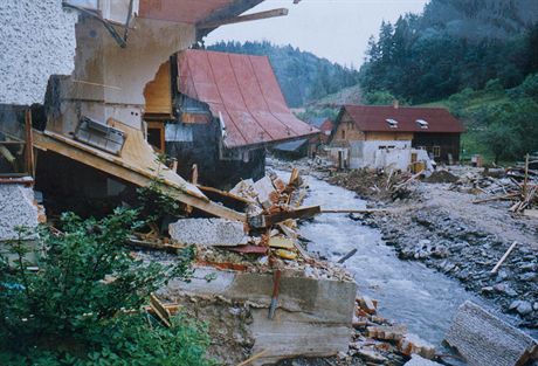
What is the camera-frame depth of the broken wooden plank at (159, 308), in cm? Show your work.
Edges: (149, 296), (171, 323)
Actual span across the line of sight ≈ 40.7 cm
Span in pixels = √((171 - 149)² + (323 - 296)²) = 35 px
Focal length ≈ 430 px
Depth = focal length × actual span / span in pixels = 430 × 40.7 / 35 = 500.0 cm
